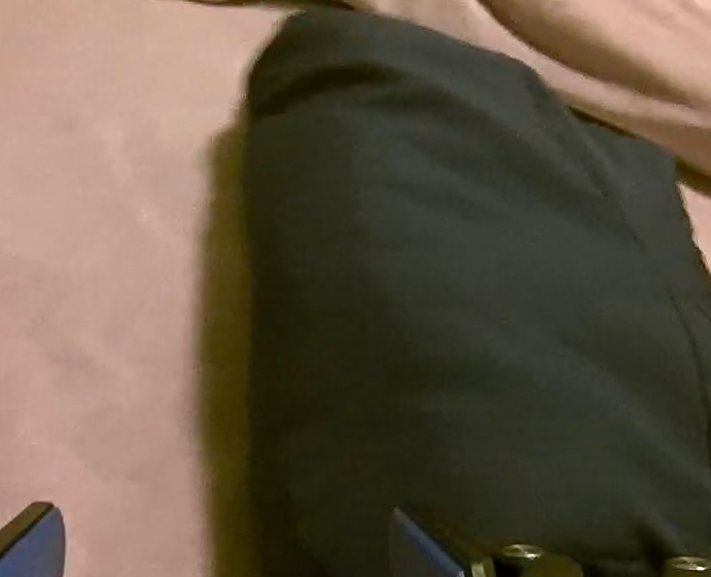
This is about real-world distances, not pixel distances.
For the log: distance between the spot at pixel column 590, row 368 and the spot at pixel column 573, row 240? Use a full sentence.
The Euclidean distance from the spot at pixel column 590, row 368 to the spot at pixel column 573, row 240 measures 6.6 cm.
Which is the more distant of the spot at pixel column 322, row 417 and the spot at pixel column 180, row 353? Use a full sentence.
Comparing how far the spot at pixel column 322, row 417 and the spot at pixel column 180, row 353 are from the camera, the farther is the spot at pixel column 180, row 353.
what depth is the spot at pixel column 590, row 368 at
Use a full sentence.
The spot at pixel column 590, row 368 sits 23.5 cm from the camera.
